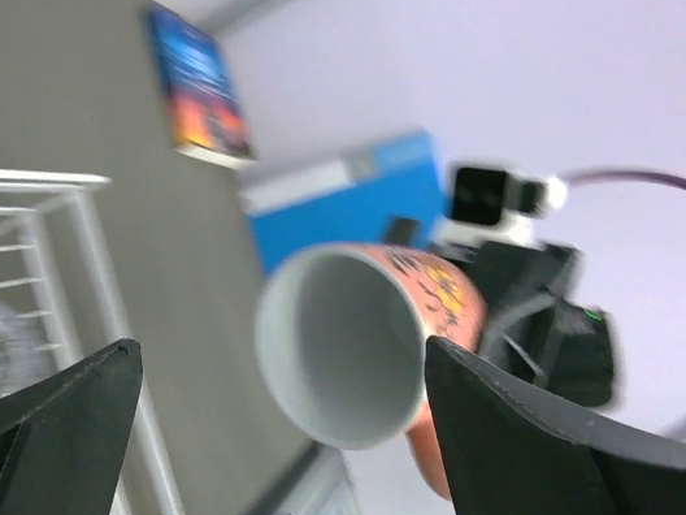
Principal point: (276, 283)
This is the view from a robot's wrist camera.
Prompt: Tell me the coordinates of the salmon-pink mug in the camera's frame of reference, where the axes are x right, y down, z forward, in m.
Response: (0.034, 0.014, 0.239)

